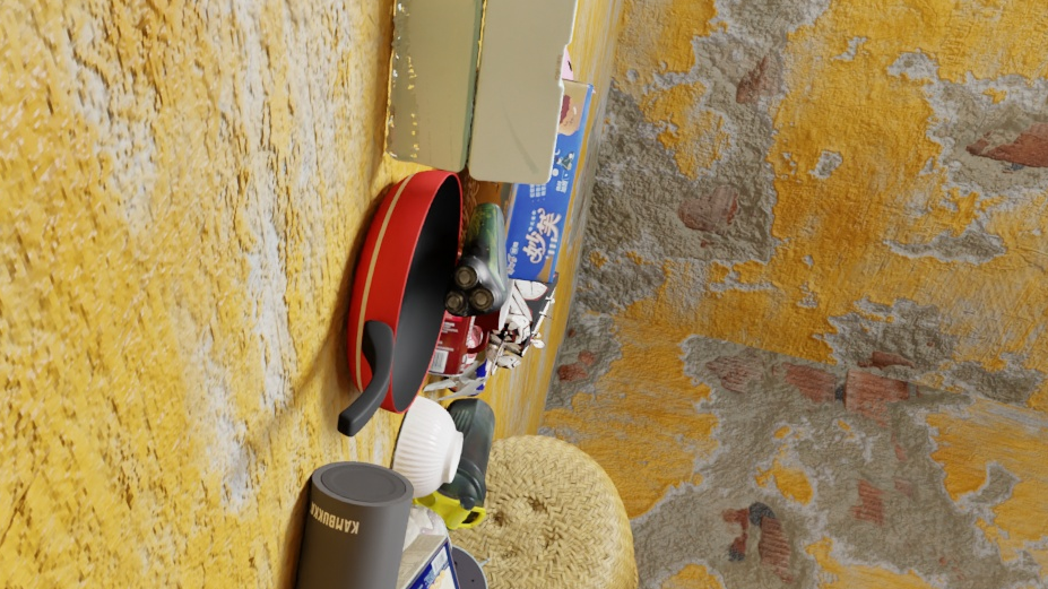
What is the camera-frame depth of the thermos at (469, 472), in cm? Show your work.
Edge pixels: (488, 405), (446, 525)
Real span parallel to the image plane ~ 16.3 cm
Apparent span = sqrt((488 - 446)**2 + (525 - 405)**2) = 127 px
Focal length ~ 1040 px
Depth = focal length * real span / apparent span = 1040 * 16.3 / 127 = 133.5 cm
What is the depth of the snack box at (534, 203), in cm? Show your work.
Edge pixels: (566, 79), (522, 280)
Real span parallel to the image plane ~ 21.6 cm
Apparent span = sqrt((566 - 522)**2 + (280 - 79)**2) = 206 px
Depth = focal length * real span / apparent span = 1040 * 21.6 / 206 = 109.0 cm
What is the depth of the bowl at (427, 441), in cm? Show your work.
Edge pixels: (440, 405), (414, 498)
Real span parallel to the image plane ~ 11.1 cm
Apparent span = sqrt((440 - 414)**2 + (498 - 405)**2) = 97 px
Depth = focal length * real span / apparent span = 1040 * 11.1 / 97 = 119.0 cm
